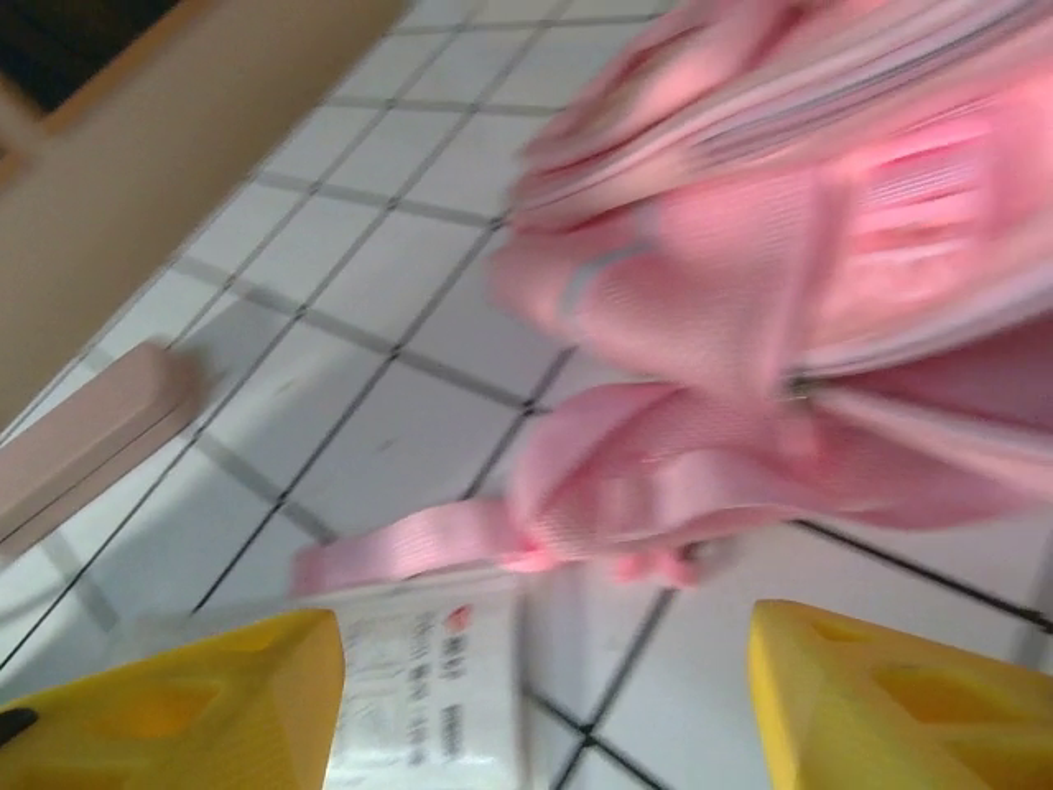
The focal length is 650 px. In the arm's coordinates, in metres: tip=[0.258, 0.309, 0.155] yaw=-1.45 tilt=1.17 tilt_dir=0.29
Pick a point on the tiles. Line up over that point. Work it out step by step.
Tiles: at (395, 297)
Going straight down, the gripper lands at: (717, 783)
Offset right in the image ≈ -0.140 m
Offset up in the image ≈ 0.264 m
Image right, in the arm's axes = (cos(yaw), sin(yaw)) = (cos(-1.45), sin(-1.45)) = (0.121, -0.993)
Image up, in the arm's axes = (-sin(yaw), cos(yaw)) = (0.993, 0.121)
Move = offset right × image right + offset up × image up = -0.140 × (0.121, -0.993) + 0.264 × (0.993, 0.121) = (0.245, 0.171) m
Target = tip + move = (0.258, 0.309) + (0.245, 0.171) = (0.503, 0.480) m
Length of the move = √(0.245² + 0.171²) = 0.299 m
Already lined up (within 0.02 m)? 0.299 ≥ 0.02, so no
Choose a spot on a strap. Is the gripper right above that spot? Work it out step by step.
Strap: at (412, 548)
Going straight down, the gripper lands at: (717, 783)
Offset right in the image ≈ -0.113 m
Offset up in the image ≈ 0.096 m
Image right, in the arm's axes = (cos(yaw), sin(yaw)) = (cos(-1.45), sin(-1.45)) = (0.121, -0.993)
Image up, in the arm's axes = (-sin(yaw), cos(yaw)) = (0.993, 0.121)
Move = offset right × image right + offset up × image up = -0.113 × (0.121, -0.993) + 0.096 × (0.993, 0.121) = (0.082, 0.124) m
Target = tip + move = (0.258, 0.309) + (0.082, 0.124) = (0.340, 0.433) m
Length of the move = √(0.082² + 0.124²) = 0.149 m
Lined up (within 0.02 m)? 0.149 ≥ 0.02, so no
